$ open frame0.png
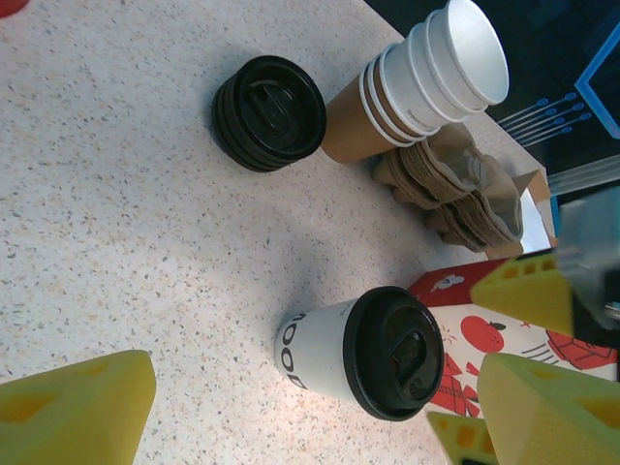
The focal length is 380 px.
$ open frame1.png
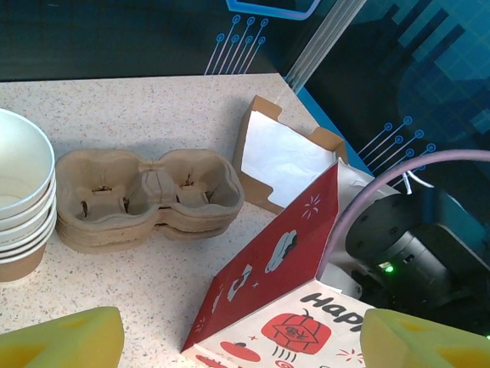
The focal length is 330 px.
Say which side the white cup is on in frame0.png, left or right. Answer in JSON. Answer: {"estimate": "right"}
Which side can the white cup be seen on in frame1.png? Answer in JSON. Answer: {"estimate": "left"}
